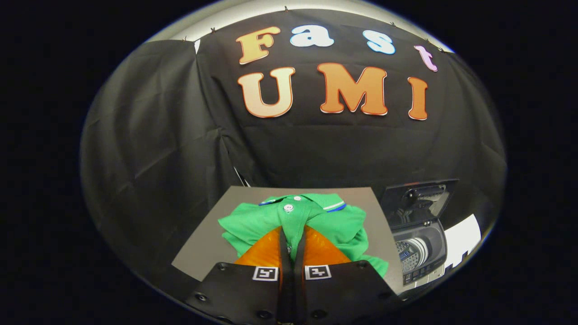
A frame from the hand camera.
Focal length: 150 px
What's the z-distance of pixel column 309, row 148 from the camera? 88.3 cm
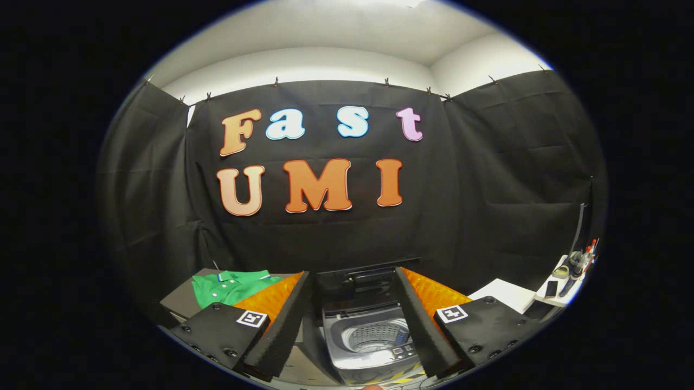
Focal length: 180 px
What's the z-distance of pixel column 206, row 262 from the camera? 82.1 cm
